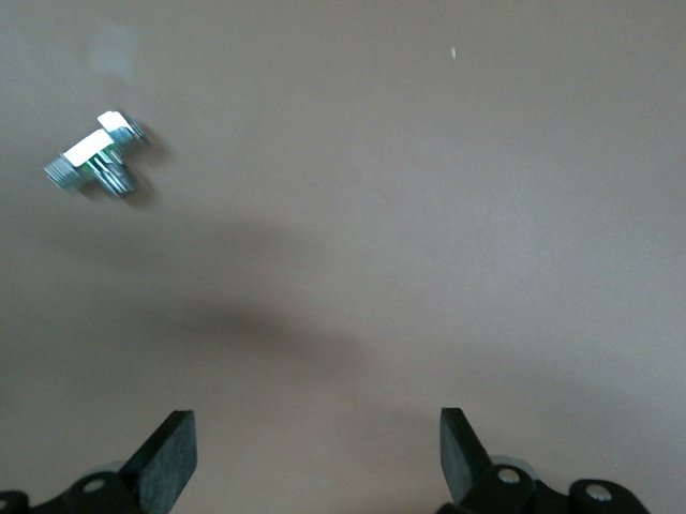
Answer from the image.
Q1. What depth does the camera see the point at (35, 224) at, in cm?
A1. 26

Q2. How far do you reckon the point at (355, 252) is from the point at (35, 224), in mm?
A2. 204

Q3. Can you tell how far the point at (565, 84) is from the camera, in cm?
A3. 28

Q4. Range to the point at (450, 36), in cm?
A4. 27

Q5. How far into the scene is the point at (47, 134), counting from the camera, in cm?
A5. 26

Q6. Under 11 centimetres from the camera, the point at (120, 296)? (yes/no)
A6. no

